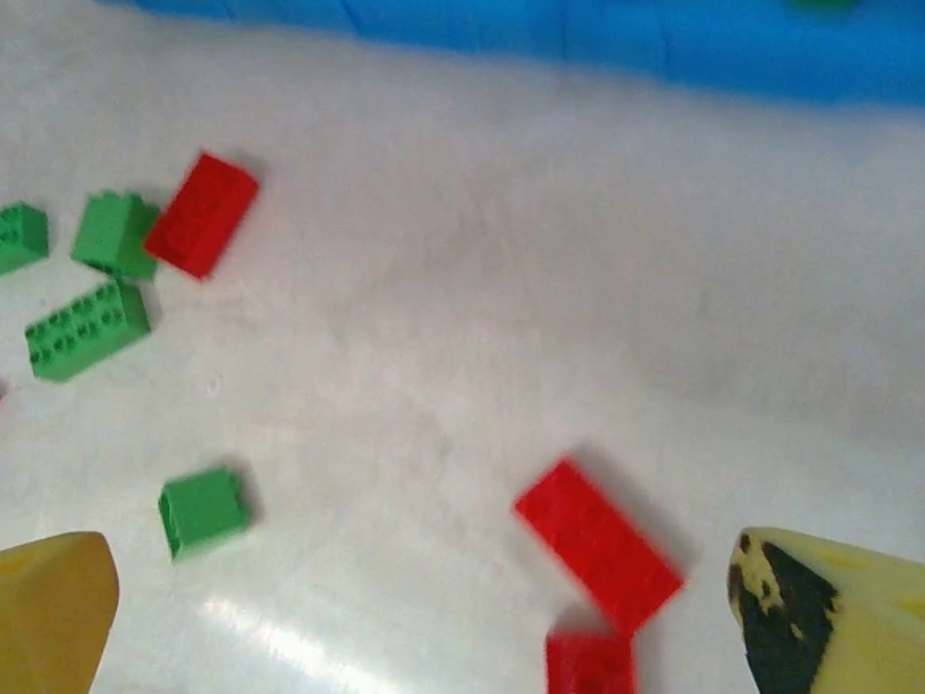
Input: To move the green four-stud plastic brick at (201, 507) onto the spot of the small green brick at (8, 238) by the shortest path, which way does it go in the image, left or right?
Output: left
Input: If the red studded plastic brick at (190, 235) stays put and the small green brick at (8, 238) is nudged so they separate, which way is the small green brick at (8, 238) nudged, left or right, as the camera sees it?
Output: left
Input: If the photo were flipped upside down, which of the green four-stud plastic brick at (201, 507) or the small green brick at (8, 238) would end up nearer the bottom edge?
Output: the small green brick
